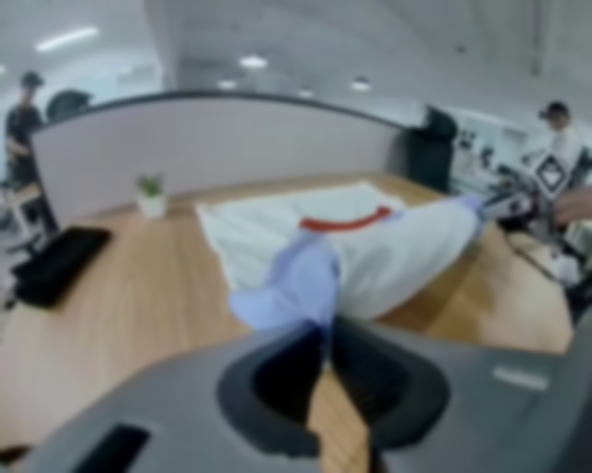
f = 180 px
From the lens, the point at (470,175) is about 1.379m away.
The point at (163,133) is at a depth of 0.365m.
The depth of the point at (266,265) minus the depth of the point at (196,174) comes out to -0.214m.
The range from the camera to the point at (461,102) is 2.889m.
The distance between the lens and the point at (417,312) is 0.181m.
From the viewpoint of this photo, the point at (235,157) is 0.488m away.
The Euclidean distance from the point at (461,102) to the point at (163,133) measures 6.026m.
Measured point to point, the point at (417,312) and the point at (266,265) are 0.198m apart.
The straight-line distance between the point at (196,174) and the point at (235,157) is 0.116m.
